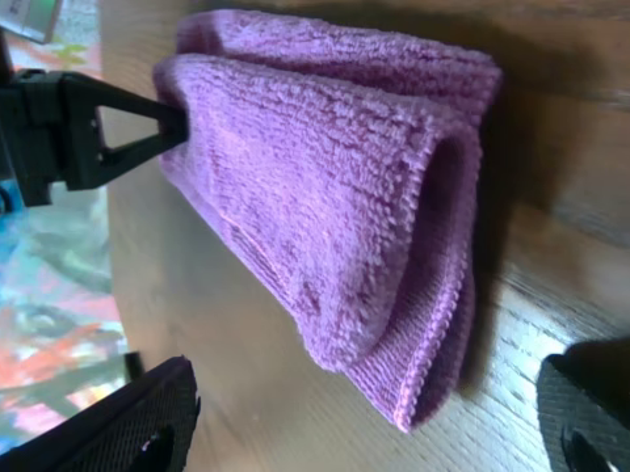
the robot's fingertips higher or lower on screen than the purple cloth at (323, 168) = lower
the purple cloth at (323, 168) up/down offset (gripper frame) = up: 4.1cm
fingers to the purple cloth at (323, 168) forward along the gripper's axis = 3.4cm
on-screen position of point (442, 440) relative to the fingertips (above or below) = below
